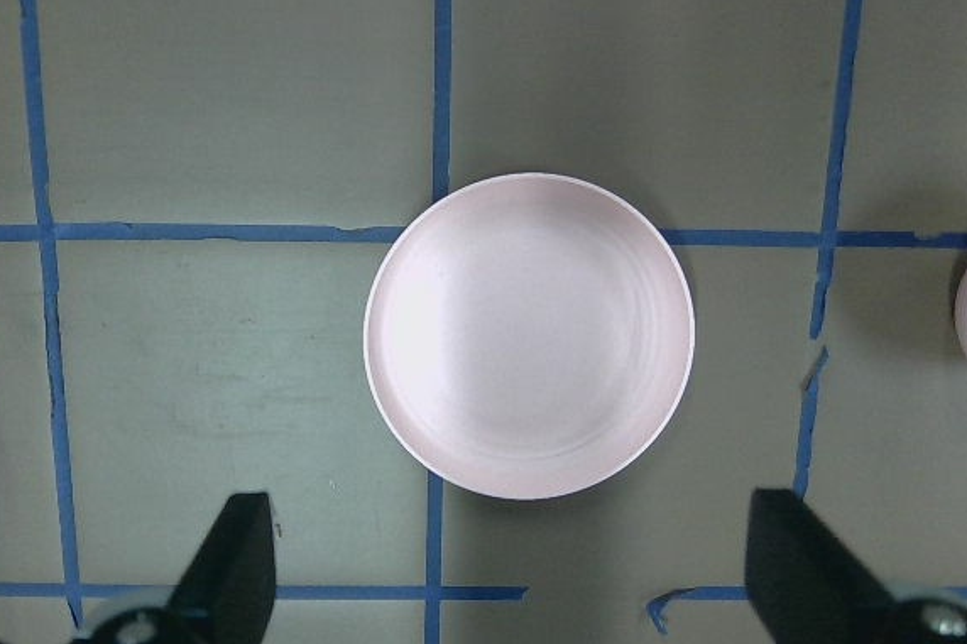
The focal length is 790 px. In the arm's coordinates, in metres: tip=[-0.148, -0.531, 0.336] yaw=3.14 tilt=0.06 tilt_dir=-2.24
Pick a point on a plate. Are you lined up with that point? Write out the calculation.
Plate: at (529, 322)
Spot straight below the gripper: (463, 295)
Gap right in the picture ≈ 0.041 m
Gap up in the picture ≈ -0.017 m
Picture right, in the arm's axes = (cos(yaw), sin(yaw)) = (cos(3.14), sin(3.14)) = (-1.000, 0.002)
Picture up, in the arm's axes = (-sin(yaw), cos(yaw)) = (-0.002, -1.000)
Move = gap right × picture right + gap up × picture up = 0.041 × (-1.000, 0.002) + (-0.017) × (-0.002, -1.000) = (-0.041, 0.017) m
Goal = tip + move = (-0.148, -0.531) + (-0.041, 0.017) = (-0.189, -0.514) m
Length of the move = √((-0.041)² + 0.017²) = 0.044 m
Lined up (within 0.02 m)? 0.044 ≥ 0.02, so no
